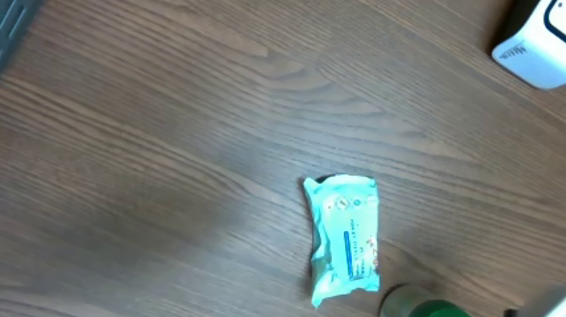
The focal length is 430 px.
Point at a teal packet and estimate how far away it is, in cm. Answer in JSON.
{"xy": [343, 198], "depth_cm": 42.2}
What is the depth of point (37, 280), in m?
0.373
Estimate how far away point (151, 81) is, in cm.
38.8
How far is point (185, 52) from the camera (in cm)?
39.5
